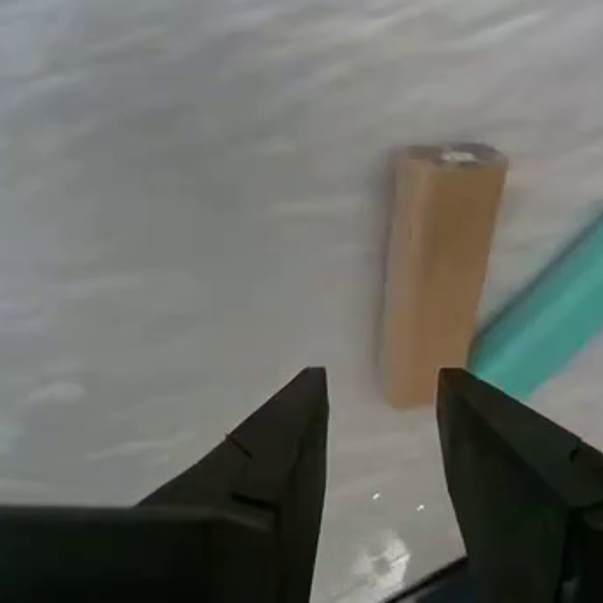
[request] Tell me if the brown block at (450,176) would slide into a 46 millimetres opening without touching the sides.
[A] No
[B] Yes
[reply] B
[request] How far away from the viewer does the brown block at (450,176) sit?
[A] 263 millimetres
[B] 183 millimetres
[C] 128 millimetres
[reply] C
